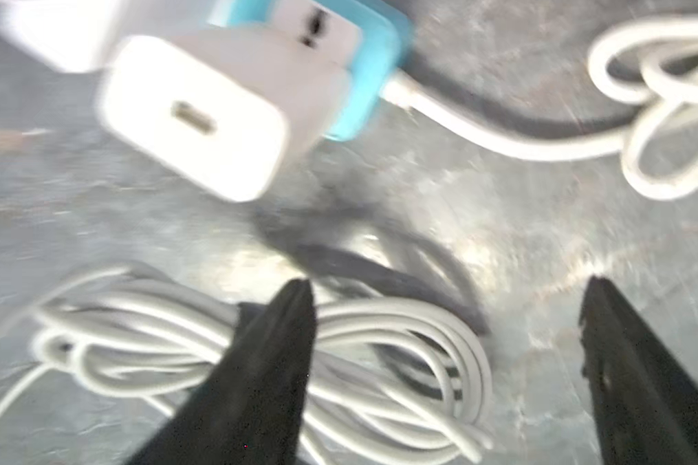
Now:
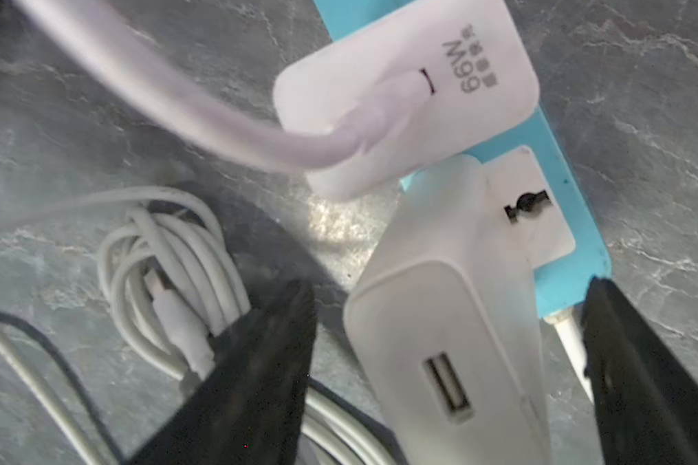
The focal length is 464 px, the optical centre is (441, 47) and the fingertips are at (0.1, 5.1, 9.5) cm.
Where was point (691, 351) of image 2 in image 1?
[535, 59]
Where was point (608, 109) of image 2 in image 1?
out of view
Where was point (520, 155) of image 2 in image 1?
out of view
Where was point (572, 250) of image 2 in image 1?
[362, 33]
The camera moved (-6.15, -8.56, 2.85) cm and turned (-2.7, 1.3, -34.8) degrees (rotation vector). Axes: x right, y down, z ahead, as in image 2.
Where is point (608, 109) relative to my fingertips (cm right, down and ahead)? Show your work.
Same point in image 1: out of view, so can't triangulate
Depth by eye ≈ 16.2 cm
Right of the camera ≈ 5.8 cm
Down from the camera ≈ 2.0 cm
Offset = (right, down, depth) - fingertips = (5.8, 2.0, 16.2) - (0.1, 5.1, 9.5) = (5.7, -3.1, 6.7) cm
Between the fingers? no
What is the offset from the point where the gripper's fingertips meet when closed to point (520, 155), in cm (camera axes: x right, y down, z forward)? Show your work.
Same point in image 1: out of view, so can't triangulate
Depth by eye ≈ 13.8 cm
Right of the camera ≈ 2.3 cm
Down from the camera ≈ 3.0 cm
Offset = (right, down, depth) - fingertips = (2.3, 3.0, 13.8) - (0.1, 5.1, 9.5) = (2.2, -2.1, 4.3) cm
Between the fingers? no
